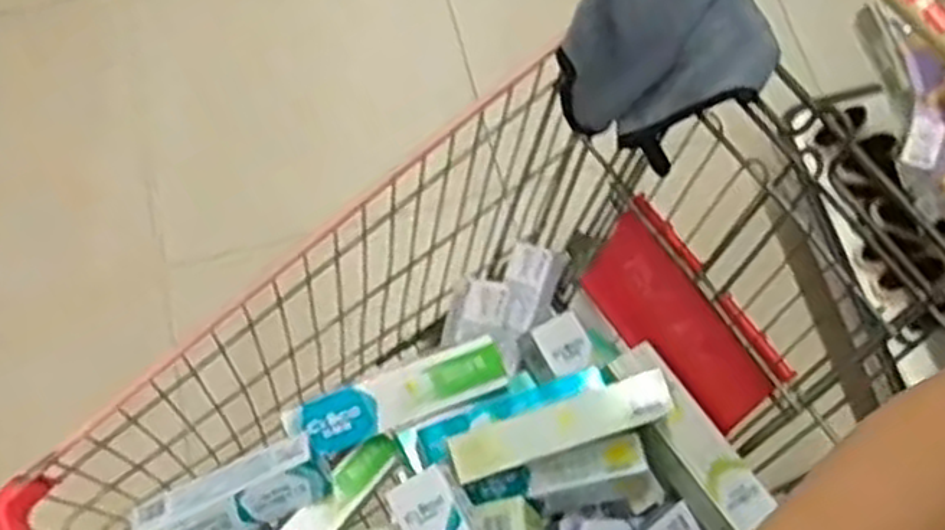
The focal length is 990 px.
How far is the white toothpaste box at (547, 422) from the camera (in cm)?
89.3
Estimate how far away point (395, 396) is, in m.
0.972
